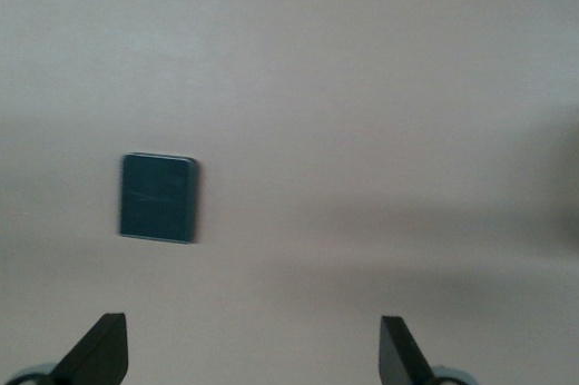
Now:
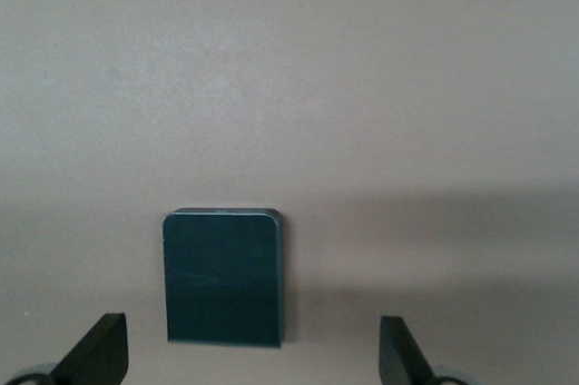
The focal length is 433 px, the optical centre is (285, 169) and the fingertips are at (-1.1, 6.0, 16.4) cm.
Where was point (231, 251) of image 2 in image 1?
[163, 181]
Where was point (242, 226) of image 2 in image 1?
[171, 166]
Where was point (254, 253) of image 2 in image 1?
[176, 183]
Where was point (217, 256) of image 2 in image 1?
[154, 183]
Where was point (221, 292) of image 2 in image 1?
[154, 205]
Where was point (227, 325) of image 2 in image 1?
[157, 227]
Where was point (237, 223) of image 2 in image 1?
[168, 164]
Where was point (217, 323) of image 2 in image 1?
[151, 225]
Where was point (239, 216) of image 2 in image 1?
[170, 159]
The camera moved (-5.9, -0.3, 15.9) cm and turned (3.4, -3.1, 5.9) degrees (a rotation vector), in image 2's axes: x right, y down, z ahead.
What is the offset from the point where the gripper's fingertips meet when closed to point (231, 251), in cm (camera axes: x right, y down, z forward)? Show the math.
In image 1: (163, 181)
Lens distortion: small
With the camera's turn undone = (163, 181) rotated by (-3.4, 3.1, -5.9) degrees = (191, 218)
Disparity in x = 191 - 231 = -40 px
Pixels from centre = 191 - 285 = -94 px
Depth = (focal length * move right - pixels from centre * move ahead) / disparity = (433 * (-5.9) - (-94) * 15.9) / (-40) = (-2554.7 - (-1494.6)) / (-40) = -1060.1 / (-40) = 26.5 cm
Right of the camera = (x - centre x) * depth / focal length = (231 - 285) * 26.5 / 433 = -3.3 cm
Down from the camera = (y - centre y) * depth / focal length = (251 - 169) * 26.5 / 433 = 5.0 cm
From the fingertips = (right, down, depth) - fingertips = (-3.3, 5.0, 26.5) - (-1.1, 6.0, 16.4) = (-2.2, -1.0, 10.1) cm
Between the fingers? no
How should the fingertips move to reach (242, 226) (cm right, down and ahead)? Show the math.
In image 1: (171, 166)
Lens distortion: small
With the camera's turn undone = (171, 166) rotated by (-3.4, 3.1, -5.9) degrees = (197, 202)
Disparity in x = 197 - 242 = -45 px
Pixels from centre = 197 - 285 = -88 px
Depth = (focal length * move right - pixels from centre * move ahead) / disparity = (433 * (-5.9) - (-88) * 15.9) / (-45) = (-2554.7 - (-1399.2)) / (-45) = -1155.5 / (-45) = 25.7 cm
Right of the camera = (x - centre x) * depth / focal length = (242 - 285) * 25.7 / 433 = -2.6 cm
Down from the camera = (y - centre y) * depth / focal length = (226 - 169) * 25.7 / 433 = 3.4 cm
From the fingertips = (right, down, depth) - fingertips = (-2.6, 3.4, 25.7) - (-1.1, 6.0, 16.4) = (-1.5, -2.6, 9.3) cm
Between the fingers? no
